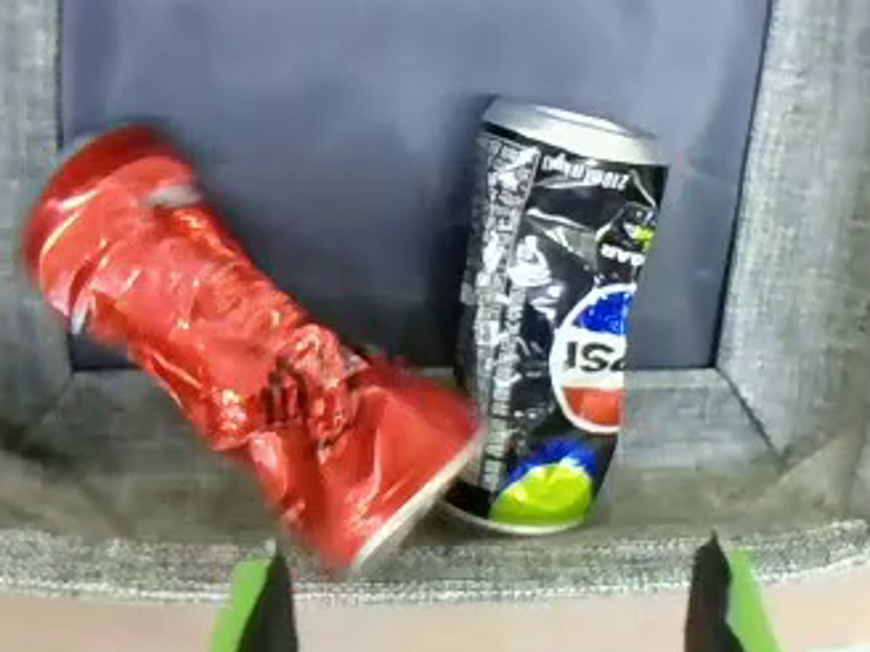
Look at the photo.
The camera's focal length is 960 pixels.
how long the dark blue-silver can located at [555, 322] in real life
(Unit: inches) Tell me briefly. 4.4 inches end to end.
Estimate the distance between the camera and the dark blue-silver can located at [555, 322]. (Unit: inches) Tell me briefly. Roughly 9.7 inches from the viewpoint.
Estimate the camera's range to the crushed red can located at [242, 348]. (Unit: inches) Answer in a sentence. I'd say 9.5 inches.
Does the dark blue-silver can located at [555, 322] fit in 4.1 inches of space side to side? Yes.
